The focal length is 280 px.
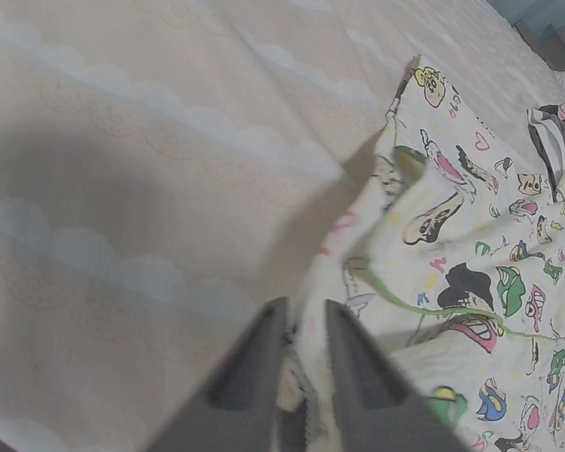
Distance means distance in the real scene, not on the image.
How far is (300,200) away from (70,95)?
0.403 feet

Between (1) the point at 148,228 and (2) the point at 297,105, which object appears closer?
(1) the point at 148,228

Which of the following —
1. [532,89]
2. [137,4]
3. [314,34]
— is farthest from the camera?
[532,89]

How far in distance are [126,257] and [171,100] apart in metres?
0.075

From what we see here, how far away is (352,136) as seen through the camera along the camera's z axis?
165 mm

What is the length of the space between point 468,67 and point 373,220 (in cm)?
35.2

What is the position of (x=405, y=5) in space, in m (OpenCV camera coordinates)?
(0.161, -0.282, 0.266)

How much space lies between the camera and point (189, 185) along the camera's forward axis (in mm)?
120

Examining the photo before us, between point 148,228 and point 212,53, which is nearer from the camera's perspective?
point 148,228

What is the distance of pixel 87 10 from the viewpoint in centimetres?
10.7

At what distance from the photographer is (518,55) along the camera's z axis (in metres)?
0.568

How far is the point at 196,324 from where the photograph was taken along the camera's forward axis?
11.0 centimetres

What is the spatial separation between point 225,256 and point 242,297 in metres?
0.019

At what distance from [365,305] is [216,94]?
0.434 feet

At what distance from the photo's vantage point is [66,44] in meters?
0.102

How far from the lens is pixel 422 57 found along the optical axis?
21.8 centimetres

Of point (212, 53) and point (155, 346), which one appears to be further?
point (212, 53)

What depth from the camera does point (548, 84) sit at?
2.319 ft

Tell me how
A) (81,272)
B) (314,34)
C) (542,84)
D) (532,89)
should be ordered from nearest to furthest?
(81,272)
(314,34)
(532,89)
(542,84)

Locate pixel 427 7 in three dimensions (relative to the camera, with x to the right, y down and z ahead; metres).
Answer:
(0.223, -0.325, 0.302)

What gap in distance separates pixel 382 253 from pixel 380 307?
0.033 metres

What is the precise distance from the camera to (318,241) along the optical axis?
13.9 cm

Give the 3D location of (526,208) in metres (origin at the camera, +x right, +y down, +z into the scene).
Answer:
(0.278, -0.005, 0.253)
